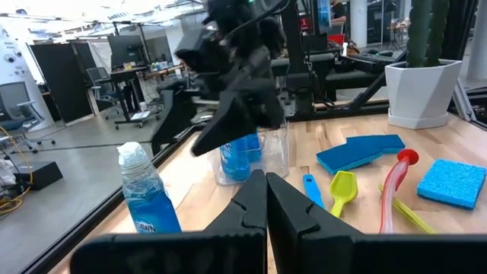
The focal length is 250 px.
If a person has spotted the blue sponge near (452, 182), is looking leftward in the picture the right advice for finding the blue brush near (312, 189)? -> Yes.
Which is horizontally closer to the image's right edge, the blue sponge near (452, 182) or the blue brush near (312, 189)? -> The blue sponge.
